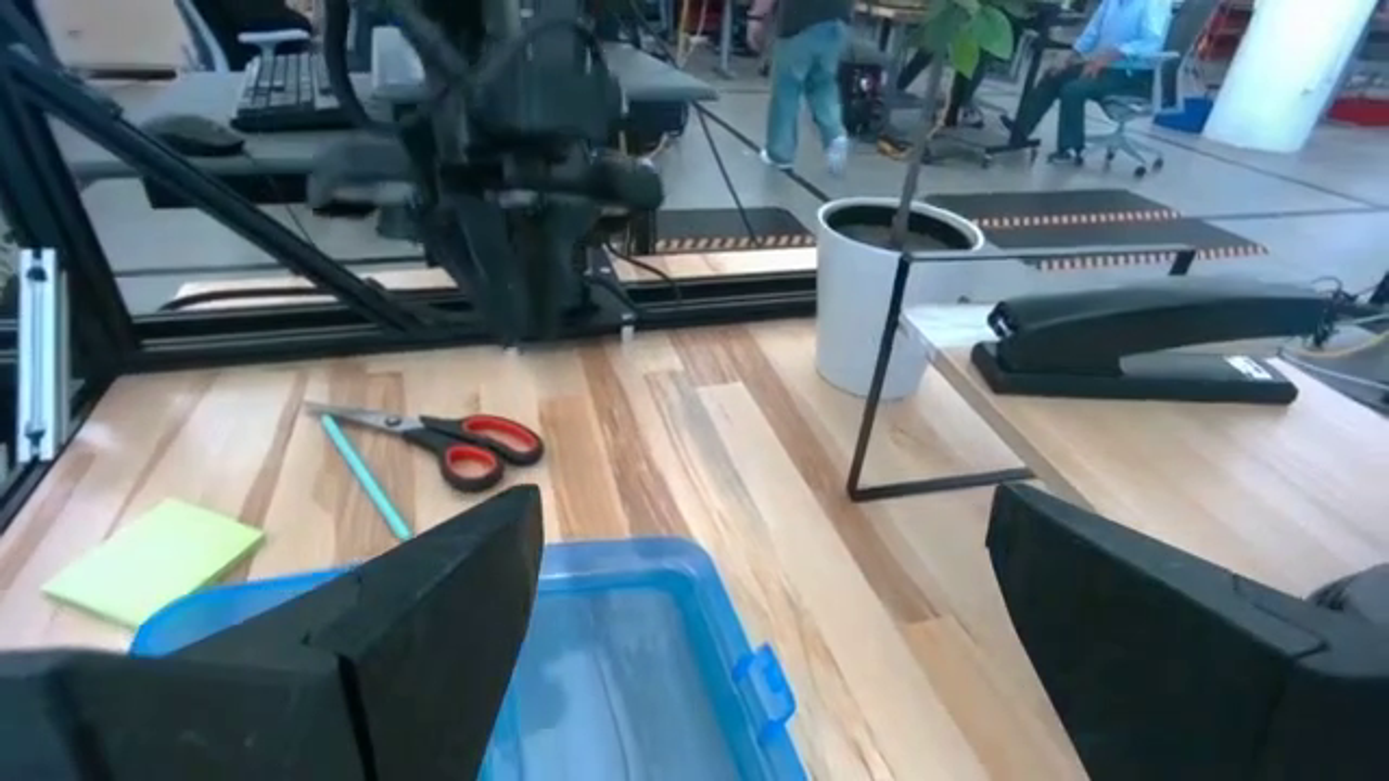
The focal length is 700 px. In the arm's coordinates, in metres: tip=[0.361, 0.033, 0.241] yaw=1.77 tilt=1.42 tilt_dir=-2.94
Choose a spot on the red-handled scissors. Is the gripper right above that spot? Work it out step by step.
Red-handled scissors: pixel (474, 443)
Going straight down, the gripper lands: below the image
Gap right in the image ≈ -0.174 m
Gap up in the image ≈ 0.343 m
Image right, in the arm's axes = (cos(yaw), sin(yaw)) = (cos(1.77), sin(1.77)) = (-0.198, 0.980)
Image up, in the arm's axes = (-sin(yaw), cos(yaw)) = (-0.980, -0.198)
Move = gap right × image right + gap up × image up = -0.174 × (-0.198, 0.980) + 0.343 × (-0.980, -0.198) = (-0.302, -0.238) m
Goal = tip + move = (0.361, 0.033) + (-0.302, -0.238) = (0.059, -0.205) m
Length of the move = √((-0.302)² + (-0.238)²) = 0.385 m
Lined up (within 0.02 m)? 0.385 ≥ 0.02, so no
